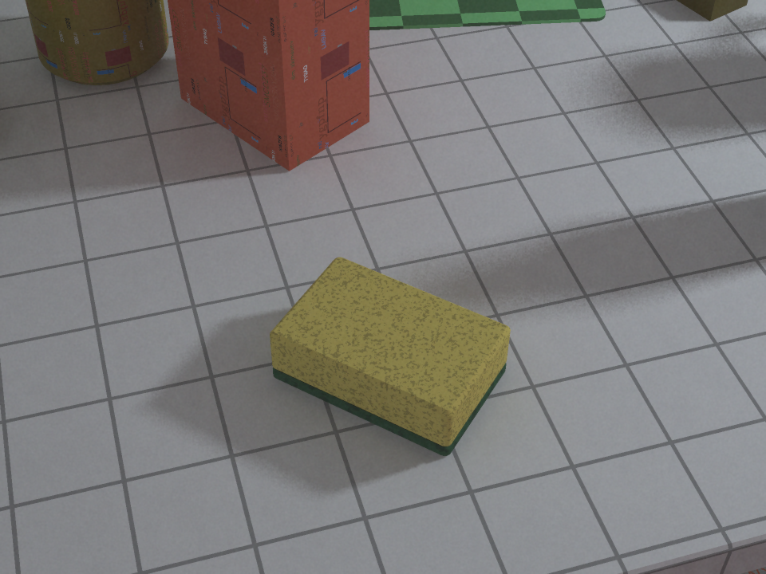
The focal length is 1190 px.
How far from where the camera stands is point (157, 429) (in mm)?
535

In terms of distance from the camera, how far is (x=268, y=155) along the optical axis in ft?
2.191

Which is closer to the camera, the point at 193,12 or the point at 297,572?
the point at 297,572

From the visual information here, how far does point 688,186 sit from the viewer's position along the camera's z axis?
65.5 centimetres

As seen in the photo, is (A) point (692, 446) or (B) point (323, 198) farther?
(B) point (323, 198)

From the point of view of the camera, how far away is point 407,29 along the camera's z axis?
76.2cm

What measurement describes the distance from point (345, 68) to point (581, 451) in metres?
0.252

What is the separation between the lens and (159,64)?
2.402ft

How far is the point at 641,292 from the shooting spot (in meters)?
0.598

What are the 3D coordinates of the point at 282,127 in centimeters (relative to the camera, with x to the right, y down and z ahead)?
(-5.4, -8.6, 64.2)

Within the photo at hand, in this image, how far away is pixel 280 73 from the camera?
61.6 centimetres

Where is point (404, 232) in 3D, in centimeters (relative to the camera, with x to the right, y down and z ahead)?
(1.1, -2.9, 62.8)

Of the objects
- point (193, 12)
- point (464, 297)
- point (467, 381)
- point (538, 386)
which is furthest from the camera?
point (193, 12)

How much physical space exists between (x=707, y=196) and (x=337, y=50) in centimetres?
21.6

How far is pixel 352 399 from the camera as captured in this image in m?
0.534

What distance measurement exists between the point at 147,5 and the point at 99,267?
0.580 feet

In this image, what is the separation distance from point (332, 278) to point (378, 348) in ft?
0.161

